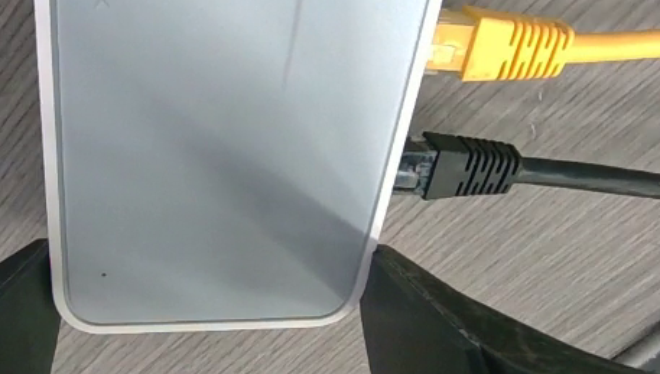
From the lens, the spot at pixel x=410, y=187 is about 144 millimetres away.
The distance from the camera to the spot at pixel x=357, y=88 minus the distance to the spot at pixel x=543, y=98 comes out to -54 millimetres.
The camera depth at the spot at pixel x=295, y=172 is 122 millimetres.
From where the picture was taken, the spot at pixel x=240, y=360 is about 199 millimetres away.
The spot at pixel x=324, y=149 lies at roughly 121 millimetres from the camera.
